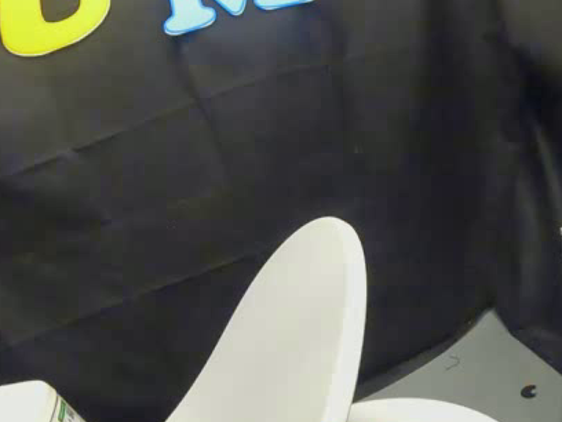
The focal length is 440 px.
Tell me which of the grey floor seen at [491, 362] and the spot at [171, 91] is more distant from the lens. Return JSON.
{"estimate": "grey floor seen at [491, 362]"}
How far away does the spot at [354, 21] sit from the point where this was shot in cm? Return JSON.
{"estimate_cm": 96.9}
From the camera, how far is the spot at [378, 309] in cm? Return JSON.
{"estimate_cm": 118.5}
Give the 3D distance separating the grey floor seen at [491, 362] and the spot at [528, 207]. Give it in cm. Return JSON.
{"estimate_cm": 61.9}
